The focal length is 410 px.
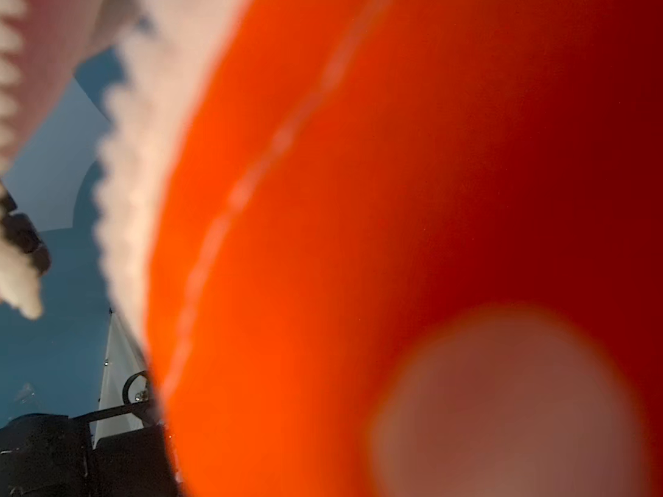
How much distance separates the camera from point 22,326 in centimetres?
54.1

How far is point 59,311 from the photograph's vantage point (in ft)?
1.837

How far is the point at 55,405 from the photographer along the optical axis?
23.72 inches

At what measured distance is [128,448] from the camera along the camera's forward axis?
314 millimetres

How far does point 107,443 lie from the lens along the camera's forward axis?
1.022ft

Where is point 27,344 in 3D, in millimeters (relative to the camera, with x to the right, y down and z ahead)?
(-415, 121, 551)

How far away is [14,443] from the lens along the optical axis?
0.269 metres

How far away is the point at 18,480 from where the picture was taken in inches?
10.09

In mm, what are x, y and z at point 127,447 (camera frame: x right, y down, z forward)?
(-157, 143, 314)

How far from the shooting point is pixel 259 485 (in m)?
0.043

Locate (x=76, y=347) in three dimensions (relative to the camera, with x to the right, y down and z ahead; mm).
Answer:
(-371, 133, 589)

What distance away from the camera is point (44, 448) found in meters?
0.275
